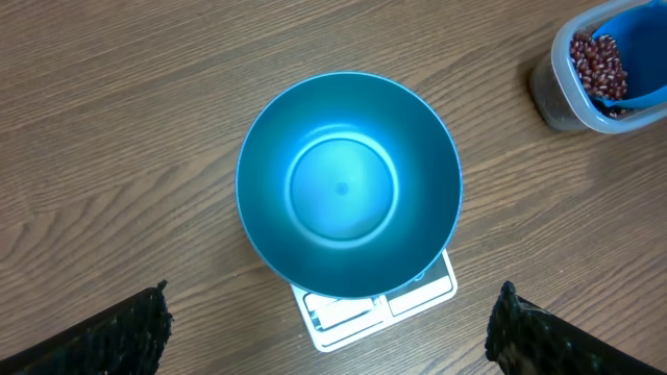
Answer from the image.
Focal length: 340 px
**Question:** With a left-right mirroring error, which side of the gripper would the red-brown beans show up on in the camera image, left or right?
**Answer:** left

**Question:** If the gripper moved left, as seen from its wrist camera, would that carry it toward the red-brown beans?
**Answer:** no

